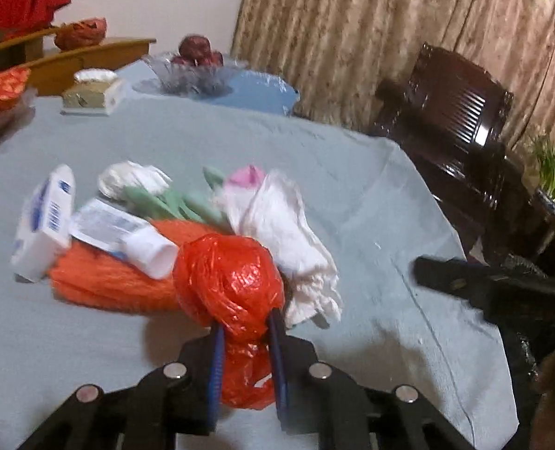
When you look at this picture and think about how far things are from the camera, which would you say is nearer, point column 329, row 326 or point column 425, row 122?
That's point column 329, row 326.

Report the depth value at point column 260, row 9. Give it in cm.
Estimated at 196cm.

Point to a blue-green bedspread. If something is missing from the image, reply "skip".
skip

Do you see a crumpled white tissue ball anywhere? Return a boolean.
true

